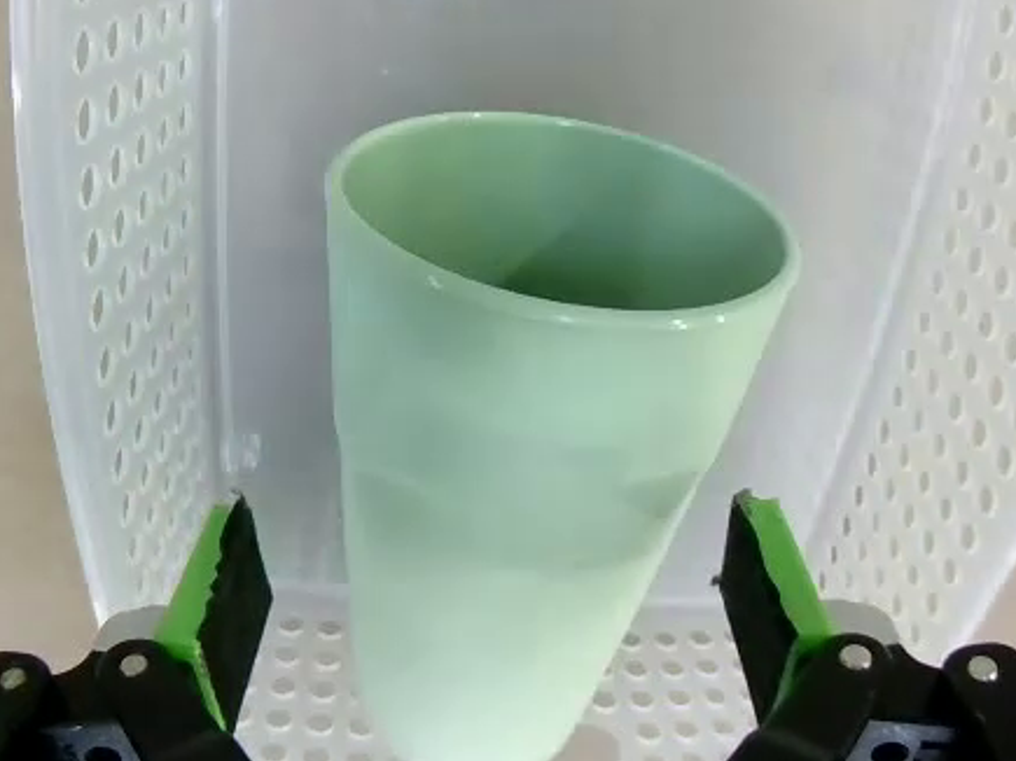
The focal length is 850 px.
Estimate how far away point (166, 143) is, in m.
0.179
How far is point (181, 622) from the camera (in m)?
0.112
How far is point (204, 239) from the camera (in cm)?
21.7
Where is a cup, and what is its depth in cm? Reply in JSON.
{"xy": [550, 388], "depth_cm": 12.7}
